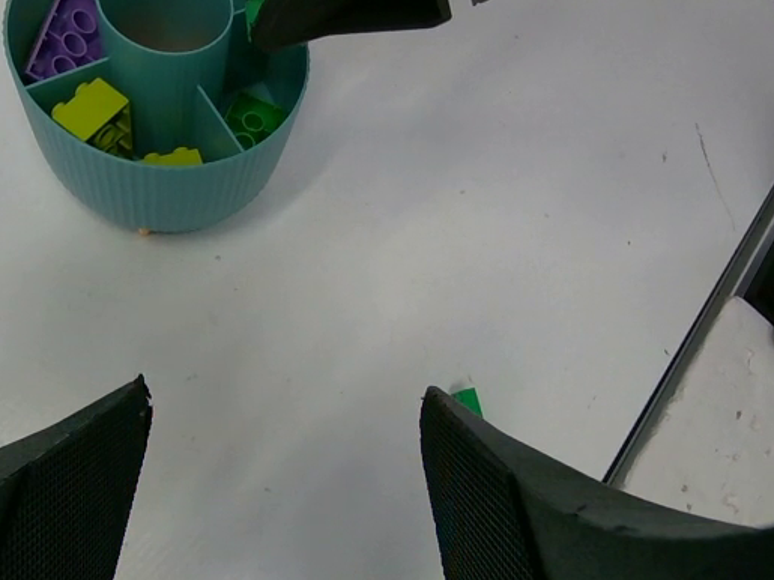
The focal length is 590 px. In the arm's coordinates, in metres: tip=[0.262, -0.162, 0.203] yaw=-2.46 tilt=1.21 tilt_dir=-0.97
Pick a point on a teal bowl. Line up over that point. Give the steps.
Teal bowl: at (184, 14)
Spot straight below the gripper: (221, 464)
Error right in the picture ~ -0.039 m
Error up in the picture ~ 0.223 m
Picture right, in the arm's axes = (cos(yaw), sin(yaw)) = (cos(-2.46), sin(-2.46)) = (-0.777, -0.630)
Picture up, in the arm's axes = (-sin(yaw), cos(yaw)) = (0.630, -0.777)
Move = error right * picture right + error up * picture up = -0.039 * (-0.777, -0.630) + 0.223 * (0.630, -0.777) = (0.171, -0.149) m
New position = tip + move = (0.262, -0.162) + (0.171, -0.149) = (0.433, -0.311) m
Distance to move = sqrt(0.171**2 + (-0.149)**2) = 0.227 m
Lined up to begin with (within 0.02 m)? 0.227 >= 0.02, so no
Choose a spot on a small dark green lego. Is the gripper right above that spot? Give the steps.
Small dark green lego: at (254, 117)
Spot straight below the gripper: (221, 464)
Error right in the picture ~ 0.005 m
Error up in the picture ~ 0.195 m
Picture right, in the arm's axes = (cos(yaw), sin(yaw)) = (cos(-2.46), sin(-2.46)) = (-0.777, -0.630)
Picture up, in the arm's axes = (-sin(yaw), cos(yaw)) = (0.630, -0.777)
Move = error right * picture right + error up * picture up = 0.005 * (-0.777, -0.630) + 0.195 * (0.630, -0.777) = (0.119, -0.155) m
New position = tip + move = (0.262, -0.162) + (0.119, -0.155) = (0.381, -0.317) m
Distance to move = sqrt(0.119**2 + (-0.155)**2) = 0.195 m
Lined up (within 0.02 m)? 0.195 >= 0.02, so no
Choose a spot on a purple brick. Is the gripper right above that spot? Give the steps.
Purple brick: at (68, 42)
Spot straight below the gripper: (221, 464)
Error right in the picture ~ -0.099 m
Error up in the picture ~ 0.209 m
Picture right, in the arm's axes = (cos(yaw), sin(yaw)) = (cos(-2.46), sin(-2.46)) = (-0.777, -0.630)
Picture up, in the arm's axes = (-sin(yaw), cos(yaw)) = (0.630, -0.777)
Move = error right * picture right + error up * picture up = -0.099 * (-0.777, -0.630) + 0.209 * (0.630, -0.777) = (0.209, -0.100) m
New position = tip + move = (0.262, -0.162) + (0.209, -0.100) = (0.471, -0.262) m
Distance to move = sqrt(0.209**2 + (-0.100)**2) = 0.232 m
Lined up (within 0.02 m)? 0.232 >= 0.02, so no
